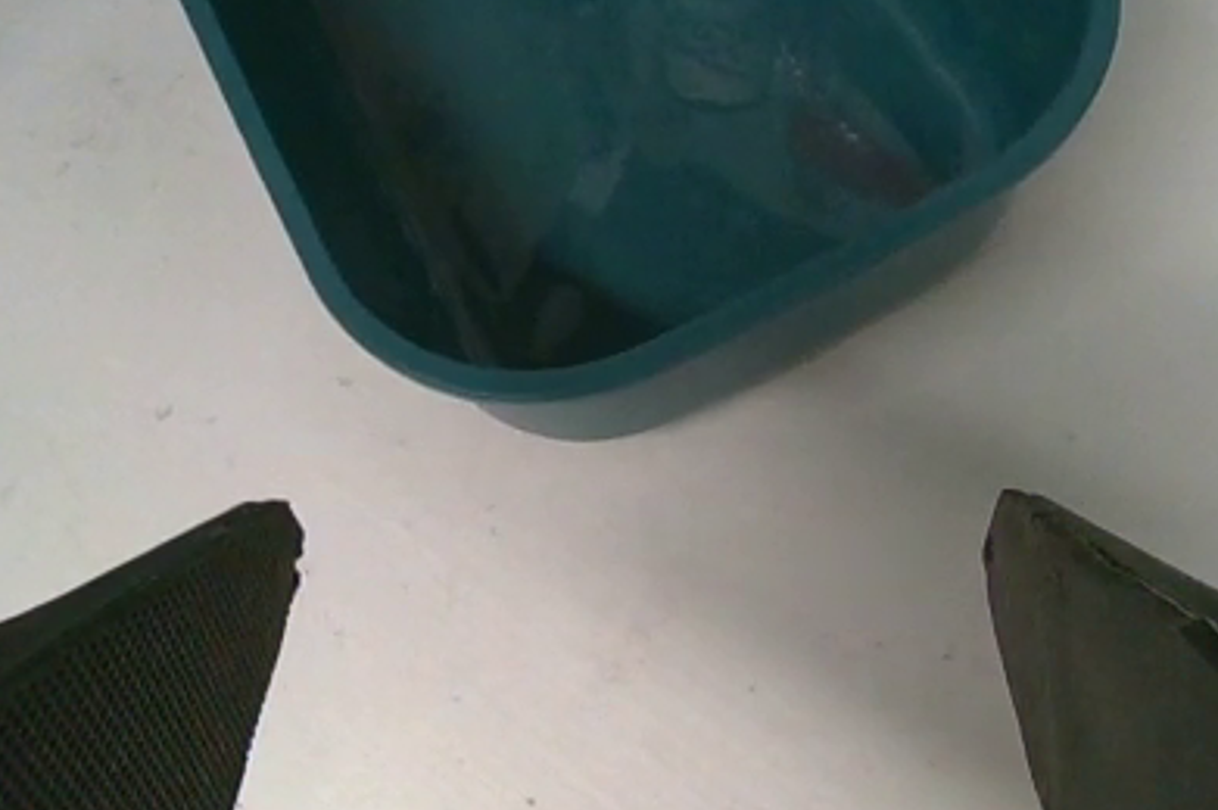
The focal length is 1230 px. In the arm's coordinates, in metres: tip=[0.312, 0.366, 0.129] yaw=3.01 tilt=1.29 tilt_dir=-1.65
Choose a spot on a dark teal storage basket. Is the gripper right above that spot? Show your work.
Dark teal storage basket: at (649, 4)
Spot straight below the gripper: (702, 692)
Offset right in the picture ≈ -0.009 m
Offset up in the picture ≈ 0.169 m
Picture right, in the arm's axes = (cos(yaw), sin(yaw)) = (cos(3.01), sin(3.01)) = (-0.991, 0.131)
Picture up, in the arm's axes = (-sin(yaw), cos(yaw)) = (-0.131, -0.991)
Move = offset right × picture right + offset up × picture up = -0.009 × (-0.991, 0.131) + 0.169 × (-0.131, -0.991) = (-0.013, -0.169) m
Target = tip + move = (0.312, 0.366) + (-0.013, -0.169) = (0.299, 0.197) m
Distance to move = √((-0.013)² + (-0.169)²) = 0.169 m
Lined up (within 0.02 m)? 0.169 ≥ 0.02, so no
